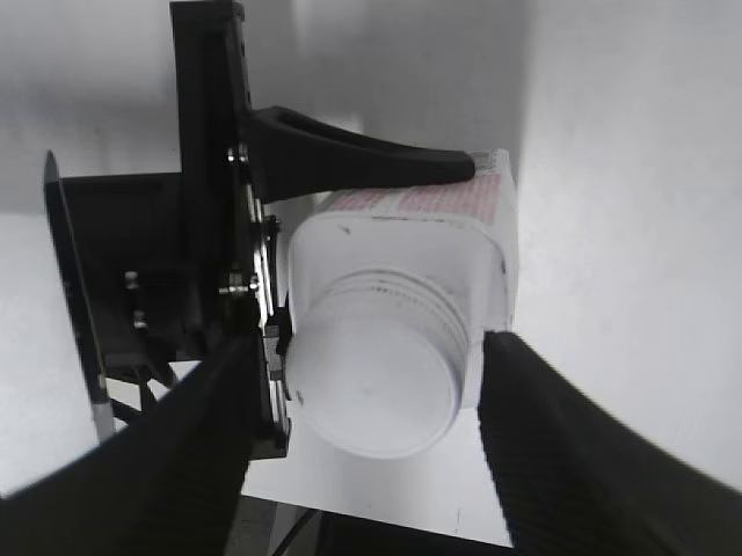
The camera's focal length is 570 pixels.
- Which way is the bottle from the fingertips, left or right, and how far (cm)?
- 0.9 cm right
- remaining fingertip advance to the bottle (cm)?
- 2.2 cm
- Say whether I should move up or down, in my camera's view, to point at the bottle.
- Up
